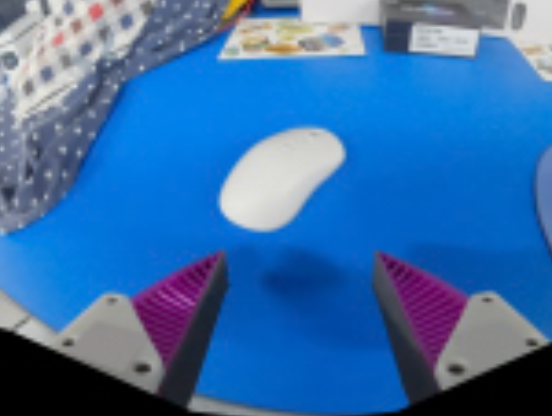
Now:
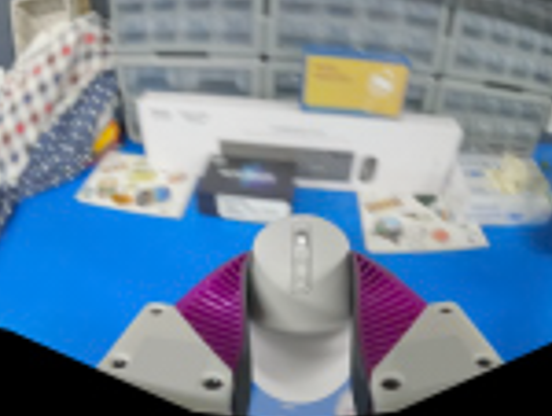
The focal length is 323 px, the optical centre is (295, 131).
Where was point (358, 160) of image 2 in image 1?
[511, 6]
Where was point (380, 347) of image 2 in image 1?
on the gripper
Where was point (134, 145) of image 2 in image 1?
[270, 10]
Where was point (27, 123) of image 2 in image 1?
out of view
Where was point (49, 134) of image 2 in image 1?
out of view
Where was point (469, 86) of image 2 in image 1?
out of view
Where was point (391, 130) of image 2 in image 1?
out of view
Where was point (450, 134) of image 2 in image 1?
out of view
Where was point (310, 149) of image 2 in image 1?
out of view
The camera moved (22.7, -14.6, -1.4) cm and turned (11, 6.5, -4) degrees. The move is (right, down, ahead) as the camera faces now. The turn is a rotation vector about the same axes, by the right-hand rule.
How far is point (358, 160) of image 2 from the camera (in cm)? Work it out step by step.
Same point in image 1: (511, 6)
Lens distortion: too large to triangulate
Depth by eye: about 50.9 cm
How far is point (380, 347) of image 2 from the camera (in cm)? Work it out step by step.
Same point in image 1: it moves with the camera, so can't triangulate
Depth by eye: about 7.6 cm
